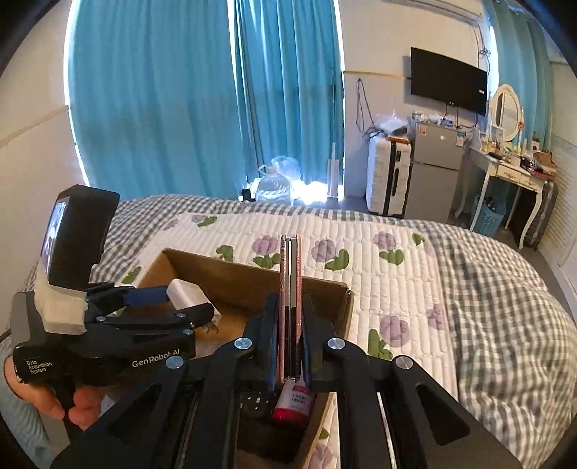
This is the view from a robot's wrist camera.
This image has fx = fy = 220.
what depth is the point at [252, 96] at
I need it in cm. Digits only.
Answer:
170.5
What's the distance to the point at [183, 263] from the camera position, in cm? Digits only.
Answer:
24.1
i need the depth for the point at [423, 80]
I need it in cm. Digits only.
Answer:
111.6
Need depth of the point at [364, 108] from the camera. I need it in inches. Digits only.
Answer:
58.9
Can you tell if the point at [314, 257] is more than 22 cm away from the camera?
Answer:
Yep
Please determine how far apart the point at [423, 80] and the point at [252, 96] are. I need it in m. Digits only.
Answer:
1.488
